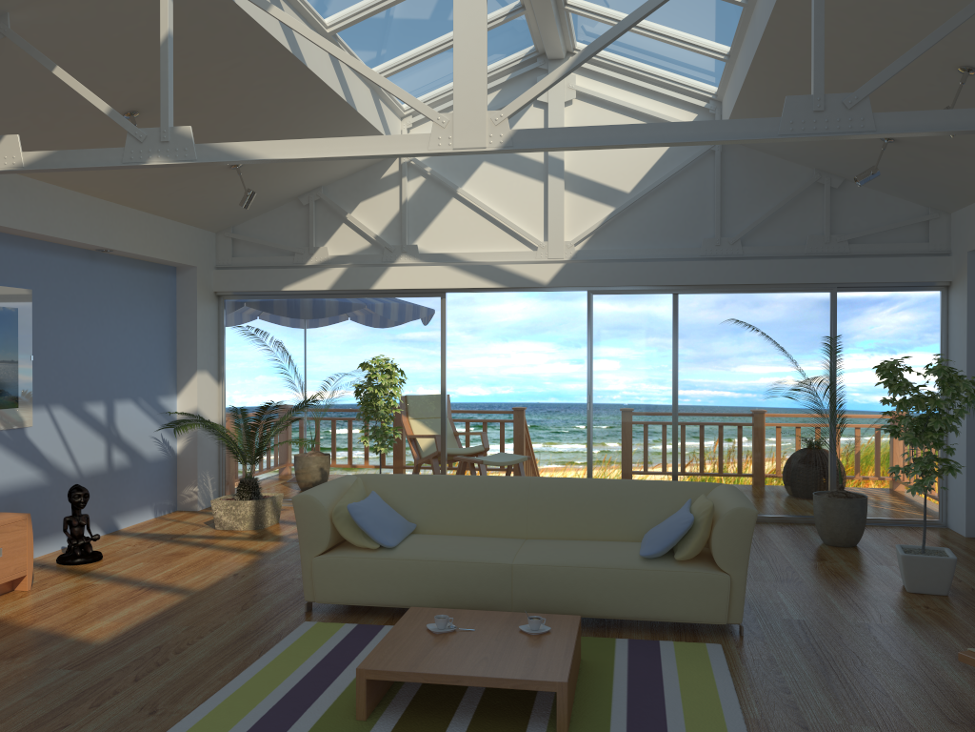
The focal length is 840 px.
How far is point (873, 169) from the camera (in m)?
5.74
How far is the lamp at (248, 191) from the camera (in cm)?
658.1
